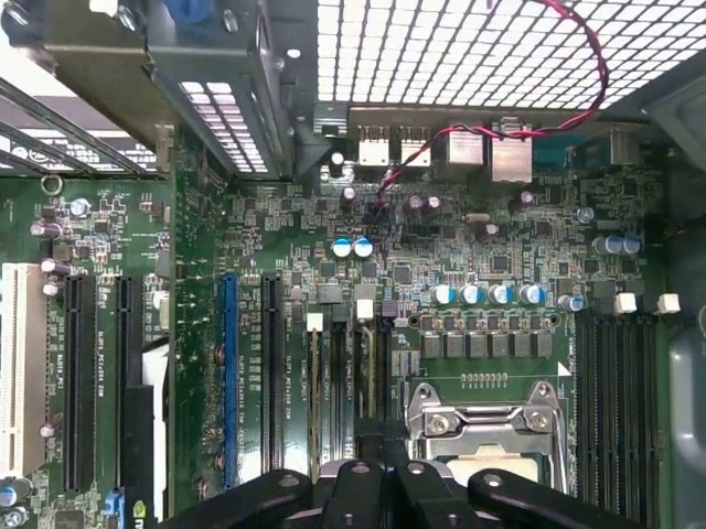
From this vantage point, how far off is the spot at pixel (x=241, y=171)? Reply in plain English. The distance from the camera to the spot at pixel (x=241, y=171) comes out to 17.9 centimeters.
What is the range offset of the spot at pixel (x=178, y=466) behind the spot at pixel (x=235, y=38)? Reply in plain English. From the viewpoint, the spot at pixel (x=178, y=466) is farther than the spot at pixel (x=235, y=38) by approximately 3.8 centimeters.
What's the camera's distance to the processor socket at (x=485, y=435)? Reply in plain English. The camera sees the processor socket at (x=485, y=435) at a depth of 19.3 centimeters.
With the spot at pixel (x=551, y=50) as zero, what's the depth of the spot at pixel (x=27, y=450)? Reply in plain English. Measured from the camera, the spot at pixel (x=27, y=450) sits behind the spot at pixel (x=551, y=50) by 5.1 centimeters.
For this image, determine the depth of the spot at pixel (x=594, y=257). Reply in plain English. Judging by eye, the spot at pixel (x=594, y=257) is 20.5 centimeters from the camera.
how far is the spot at pixel (x=235, y=38) from the processor socket at (x=485, y=435) in real life
Reply in plain English. Straight-line distance, the processor socket at (x=485, y=435) to the spot at pixel (x=235, y=38): 18.1 centimeters.
Need depth of the spot at pixel (x=675, y=68) from the camera. Reply in plain English. The camera is separated from the spot at pixel (x=675, y=68) by 13.5 centimeters.
